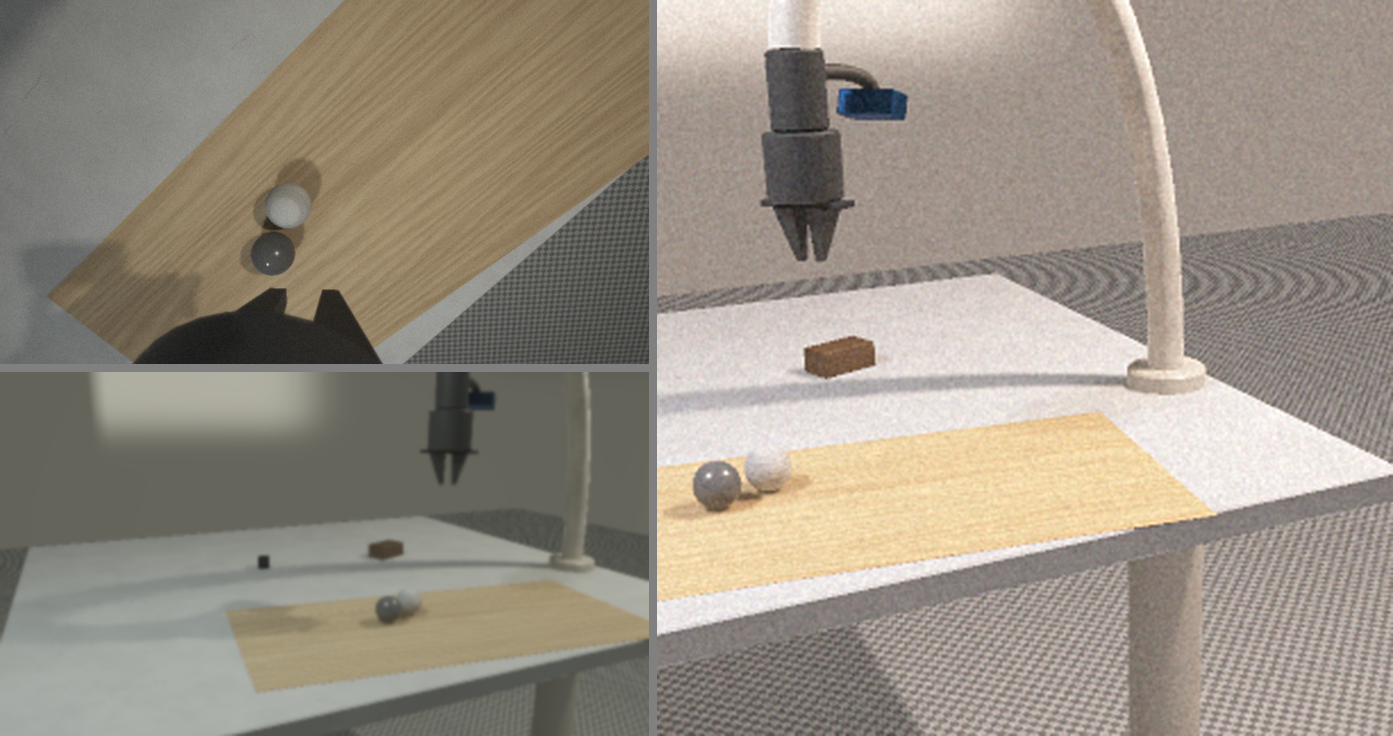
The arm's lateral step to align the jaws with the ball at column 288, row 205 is 4 cm to the left.
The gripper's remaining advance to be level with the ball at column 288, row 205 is 17 cm.
